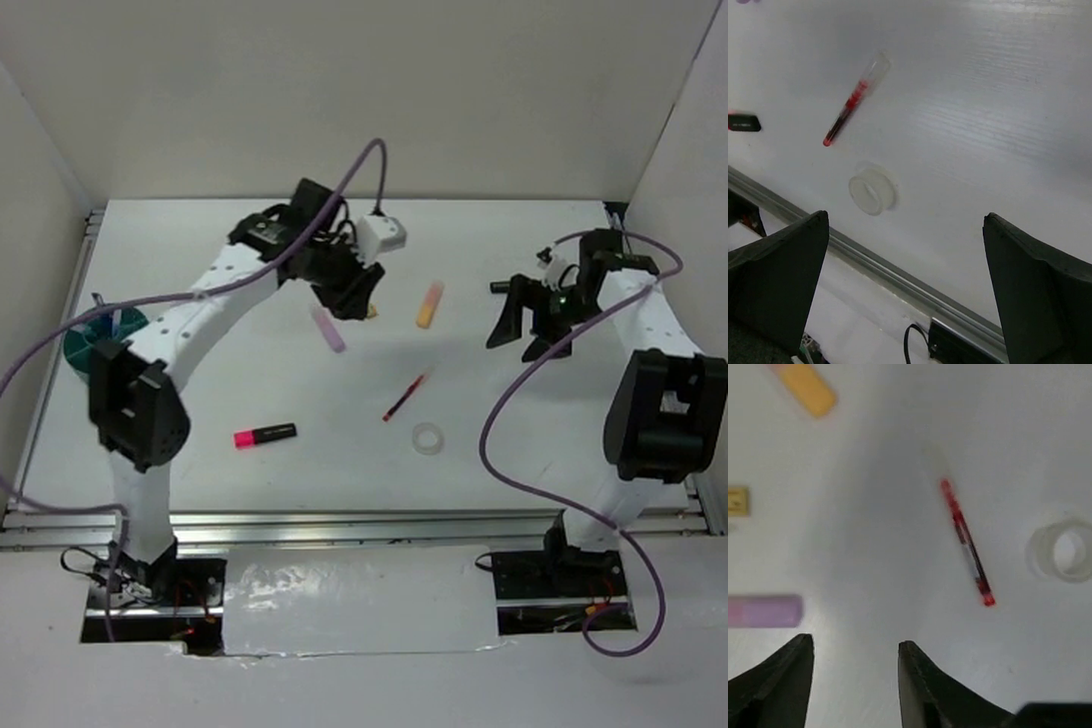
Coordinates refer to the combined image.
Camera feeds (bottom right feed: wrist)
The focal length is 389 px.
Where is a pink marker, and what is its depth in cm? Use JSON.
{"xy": [728, 611], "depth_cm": 32.7}
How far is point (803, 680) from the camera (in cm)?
12.9
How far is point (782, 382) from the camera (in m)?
0.306
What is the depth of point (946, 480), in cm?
32.1
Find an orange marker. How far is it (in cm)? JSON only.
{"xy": [805, 382], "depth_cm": 29.3}
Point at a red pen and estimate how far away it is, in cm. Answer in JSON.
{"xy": [965, 545], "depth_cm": 32.5}
